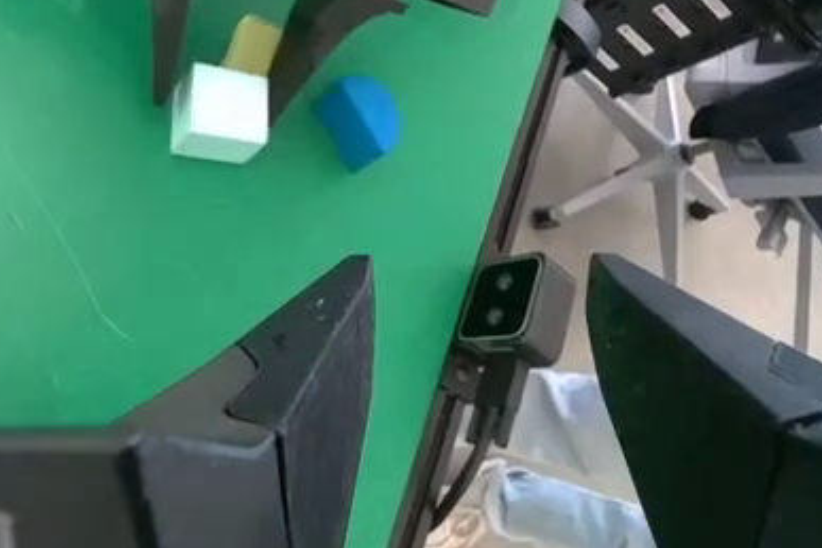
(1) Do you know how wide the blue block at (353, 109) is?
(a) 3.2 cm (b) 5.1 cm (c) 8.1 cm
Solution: (a) 3.2 cm
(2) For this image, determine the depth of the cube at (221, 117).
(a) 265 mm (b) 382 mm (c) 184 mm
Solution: (a) 265 mm
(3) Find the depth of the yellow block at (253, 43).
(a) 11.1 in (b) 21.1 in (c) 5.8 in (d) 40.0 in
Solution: (a) 11.1 in
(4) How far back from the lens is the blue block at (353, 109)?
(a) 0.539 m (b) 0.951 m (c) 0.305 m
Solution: (c) 0.305 m
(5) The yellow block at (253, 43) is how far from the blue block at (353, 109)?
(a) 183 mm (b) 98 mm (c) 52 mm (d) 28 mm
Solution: (c) 52 mm
